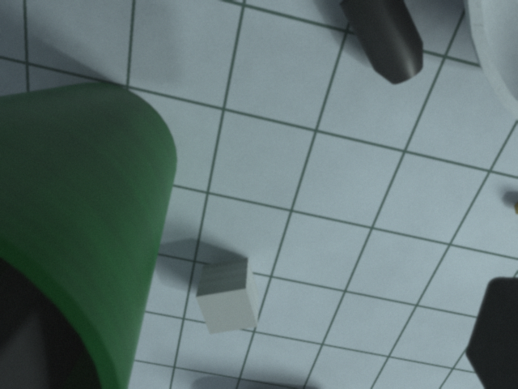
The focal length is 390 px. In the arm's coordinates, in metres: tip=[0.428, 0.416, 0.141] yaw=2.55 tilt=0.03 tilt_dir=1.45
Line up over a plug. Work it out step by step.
Plug: at (387, 37)
Where the gripper would land: (272, 173)
Offset right in the image ≈ 0.033 m
Offset up in the image ≈ 0.052 m
Image right, in the arm's axes = (cos(yaw), sin(yaw)) = (cos(2.55), sin(2.55)) = (-0.830, 0.558)
Image up, in the arm's axes = (-sin(yaw), cos(yaw)) = (-0.558, -0.830)
Move = offset right × image right + offset up × image up = 0.033 × (-0.830, 0.558) + 0.052 × (-0.558, -0.830) = (-0.056, -0.025) m
New position = tip + move = (0.428, 0.416) + (-0.056, -0.025) = (0.372, 0.391) m
Length of the move = √((-0.056)² + (-0.025)²) = 0.061 m
Already lined up (within 0.02 m)? 0.061 ≥ 0.02, so no
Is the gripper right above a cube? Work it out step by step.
Cube: at (228, 296)
Where the gripper would land: (272, 173)
Offset right in the image ≈ -0.017 m
Offset up in the image ≈ -0.045 m
Image right, in the arm's axes = (cos(yaw), sin(yaw)) = (cos(2.55), sin(2.55)) = (-0.830, 0.558)
Image up, in the arm's axes = (-sin(yaw), cos(yaw)) = (-0.558, -0.830)
Move = offset right × image right + offset up × image up = -0.017 × (-0.830, 0.558) + (-0.045) × (-0.558, -0.830) = (0.039, 0.028) m
New position = tip + move = (0.428, 0.416) + (0.039, 0.028) = (0.467, 0.444) m
Length of the move = √(0.039² + 0.028²) = 0.048 m
Lined up (within 0.02 m)? 0.048 ≥ 0.02, so no
